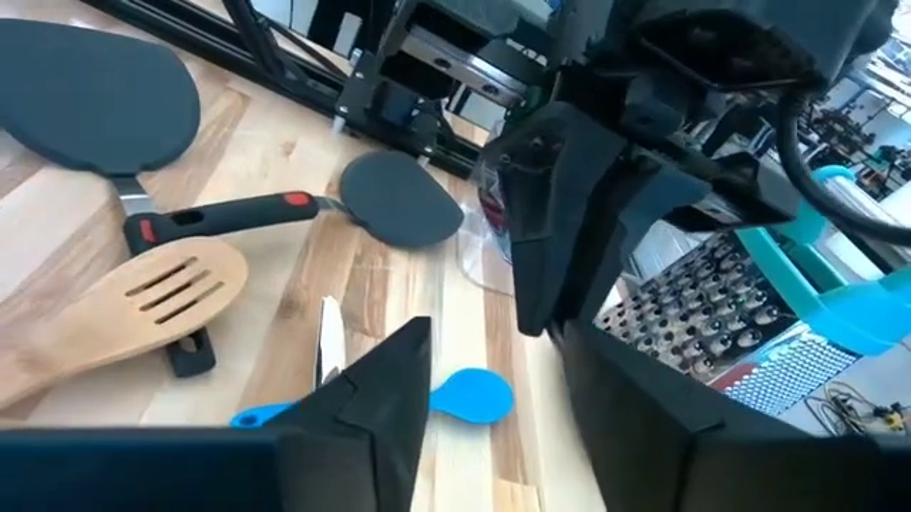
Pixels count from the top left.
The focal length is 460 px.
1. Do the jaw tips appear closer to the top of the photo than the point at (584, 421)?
yes
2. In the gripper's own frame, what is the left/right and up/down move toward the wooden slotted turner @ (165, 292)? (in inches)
left 7.2 inches; down 2.3 inches
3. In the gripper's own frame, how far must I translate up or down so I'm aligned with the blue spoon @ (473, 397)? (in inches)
down 6.4 inches
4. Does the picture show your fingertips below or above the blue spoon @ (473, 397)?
above
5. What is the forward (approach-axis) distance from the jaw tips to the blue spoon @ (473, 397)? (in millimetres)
191 millimetres
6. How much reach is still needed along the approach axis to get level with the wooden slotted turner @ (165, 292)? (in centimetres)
15.1 centimetres
